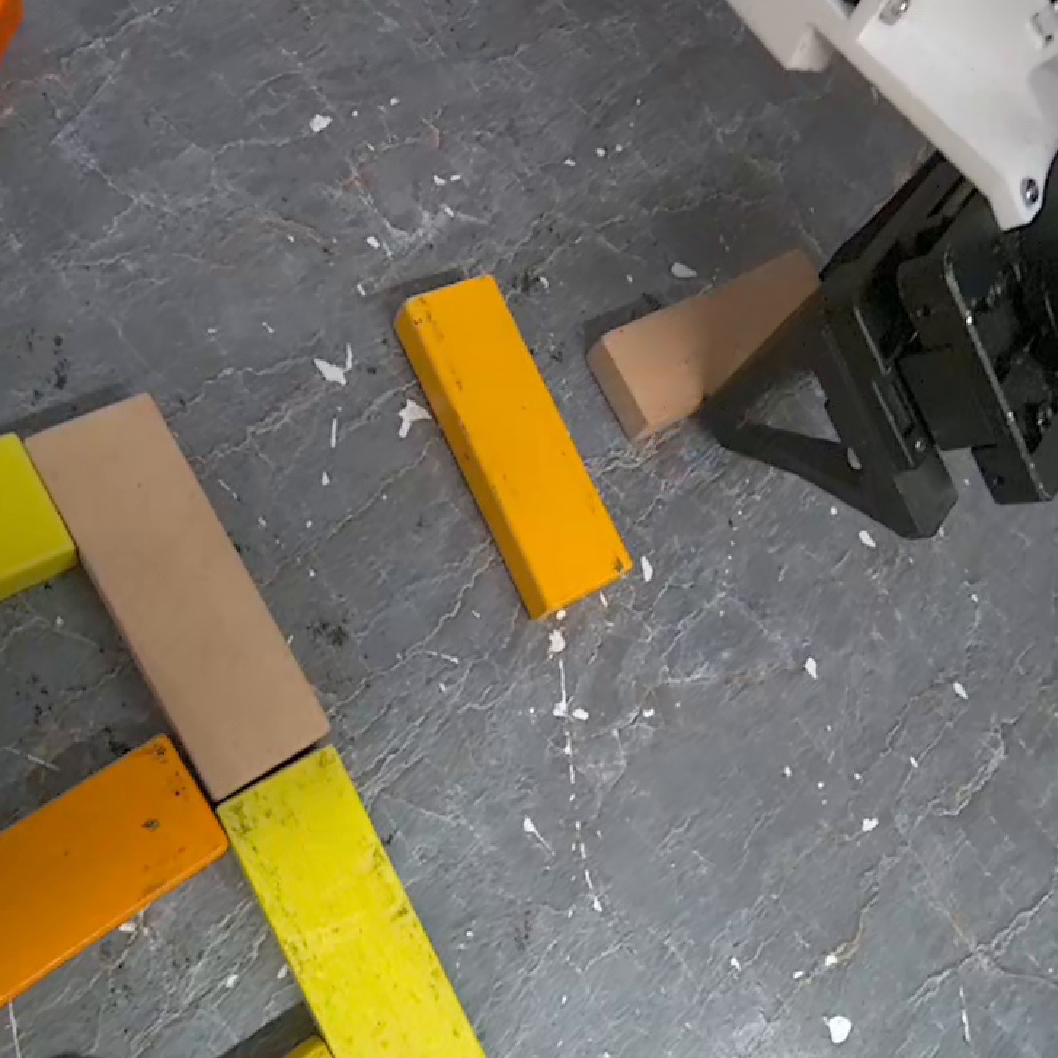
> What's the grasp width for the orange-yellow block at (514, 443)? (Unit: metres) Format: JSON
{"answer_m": 0.032}
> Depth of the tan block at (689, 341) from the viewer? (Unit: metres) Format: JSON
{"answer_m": 0.304}
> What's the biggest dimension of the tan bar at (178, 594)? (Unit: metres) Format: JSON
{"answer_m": 0.088}
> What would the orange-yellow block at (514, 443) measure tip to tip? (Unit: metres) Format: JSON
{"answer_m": 0.090}
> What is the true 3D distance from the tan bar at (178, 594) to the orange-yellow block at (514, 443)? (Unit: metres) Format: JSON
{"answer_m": 0.094}
